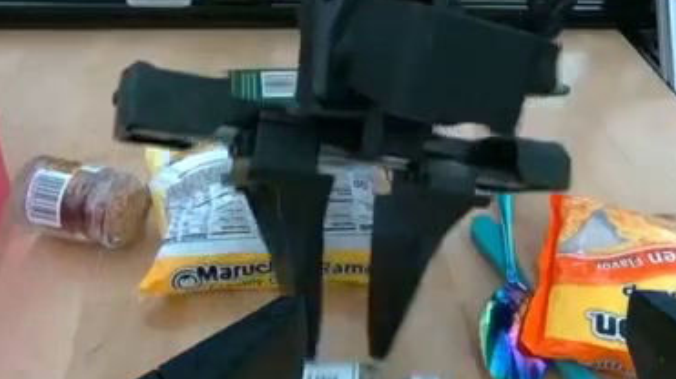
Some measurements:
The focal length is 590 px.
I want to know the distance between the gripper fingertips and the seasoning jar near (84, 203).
The fingertips are 25.4 centimetres from the seasoning jar near (84, 203).
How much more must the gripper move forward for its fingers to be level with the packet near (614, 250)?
Something like 18.2 centimetres.
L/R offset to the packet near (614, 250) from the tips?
Best guess: 9.6 centimetres to the right.
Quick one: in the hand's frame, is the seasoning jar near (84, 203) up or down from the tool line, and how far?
The TCP, moving up or down in the tool frame to center on the seasoning jar near (84, 203), needs to go 4.3 centimetres down.
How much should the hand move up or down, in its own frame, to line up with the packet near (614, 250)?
The gripper's vertical error to the packet near (614, 250), expressed in its own frame, is 6.9 centimetres down.
